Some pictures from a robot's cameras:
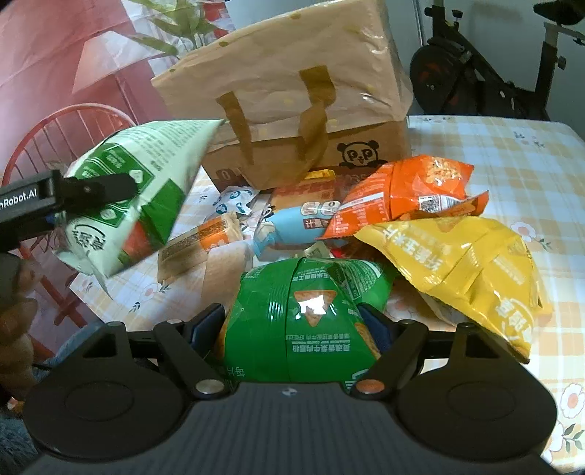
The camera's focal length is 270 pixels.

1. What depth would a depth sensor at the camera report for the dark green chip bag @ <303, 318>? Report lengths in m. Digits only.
0.101
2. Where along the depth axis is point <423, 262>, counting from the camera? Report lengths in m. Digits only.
0.137
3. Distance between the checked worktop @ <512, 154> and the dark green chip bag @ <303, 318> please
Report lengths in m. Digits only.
0.397
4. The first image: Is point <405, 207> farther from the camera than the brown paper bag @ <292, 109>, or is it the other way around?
brown paper bag @ <292, 109>
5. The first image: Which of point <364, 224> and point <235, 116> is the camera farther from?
point <235, 116>
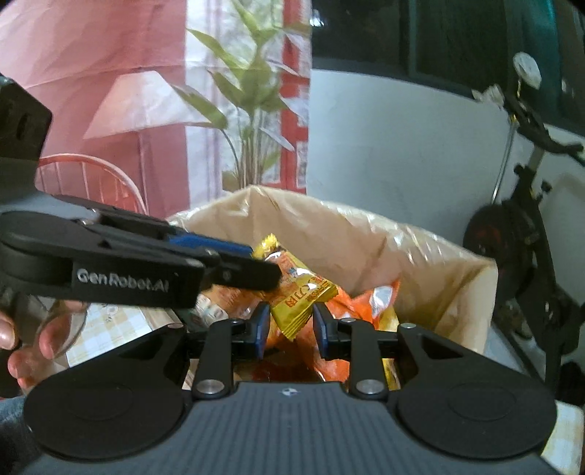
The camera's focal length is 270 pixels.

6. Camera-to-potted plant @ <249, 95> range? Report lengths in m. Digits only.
0.593
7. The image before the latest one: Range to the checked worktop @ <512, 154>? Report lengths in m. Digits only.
0.281
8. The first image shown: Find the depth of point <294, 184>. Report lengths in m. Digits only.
0.303
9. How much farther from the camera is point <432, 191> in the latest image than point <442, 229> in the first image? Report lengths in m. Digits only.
1.046
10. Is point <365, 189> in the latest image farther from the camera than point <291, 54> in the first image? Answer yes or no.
yes
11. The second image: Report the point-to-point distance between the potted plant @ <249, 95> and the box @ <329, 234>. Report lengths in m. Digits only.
0.478
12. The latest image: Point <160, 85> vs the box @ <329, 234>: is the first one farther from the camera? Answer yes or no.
yes
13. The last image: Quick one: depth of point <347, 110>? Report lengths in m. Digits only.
0.996
